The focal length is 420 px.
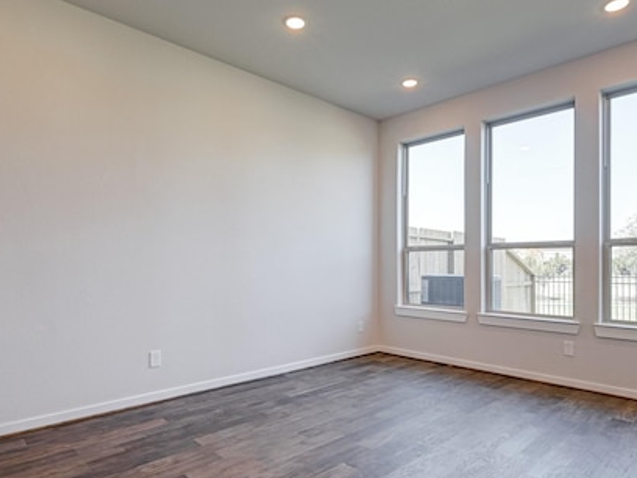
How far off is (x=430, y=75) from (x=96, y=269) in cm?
349

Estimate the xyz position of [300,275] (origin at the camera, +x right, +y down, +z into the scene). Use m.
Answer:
(-0.20, 0.40, 4.48)

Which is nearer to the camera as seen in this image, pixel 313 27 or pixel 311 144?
pixel 313 27

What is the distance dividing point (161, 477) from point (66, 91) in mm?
2634

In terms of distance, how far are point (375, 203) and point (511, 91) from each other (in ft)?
6.34

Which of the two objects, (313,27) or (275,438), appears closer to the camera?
(275,438)

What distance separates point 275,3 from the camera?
9.94 feet

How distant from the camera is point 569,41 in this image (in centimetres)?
361

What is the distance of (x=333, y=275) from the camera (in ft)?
15.9

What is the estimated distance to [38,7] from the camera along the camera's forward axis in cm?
287

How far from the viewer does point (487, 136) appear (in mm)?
4640

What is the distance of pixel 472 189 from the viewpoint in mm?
4599

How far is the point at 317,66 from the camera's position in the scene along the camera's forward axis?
13.1 ft

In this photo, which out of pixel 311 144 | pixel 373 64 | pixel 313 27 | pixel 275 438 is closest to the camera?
pixel 275 438

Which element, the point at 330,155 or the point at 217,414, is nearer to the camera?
the point at 217,414

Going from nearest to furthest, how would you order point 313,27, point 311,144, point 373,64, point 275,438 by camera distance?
1. point 275,438
2. point 313,27
3. point 373,64
4. point 311,144

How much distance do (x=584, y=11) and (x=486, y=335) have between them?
2.92 metres

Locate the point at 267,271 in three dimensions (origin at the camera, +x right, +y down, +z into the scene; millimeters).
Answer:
(-517, 329, 4165)

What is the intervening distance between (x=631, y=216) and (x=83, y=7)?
4664 millimetres

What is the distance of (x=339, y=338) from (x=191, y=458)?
2723 mm

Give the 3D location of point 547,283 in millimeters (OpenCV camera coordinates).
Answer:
(2211, 442, 4124)

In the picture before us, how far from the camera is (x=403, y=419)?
9.77ft

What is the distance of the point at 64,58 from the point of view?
2971 millimetres
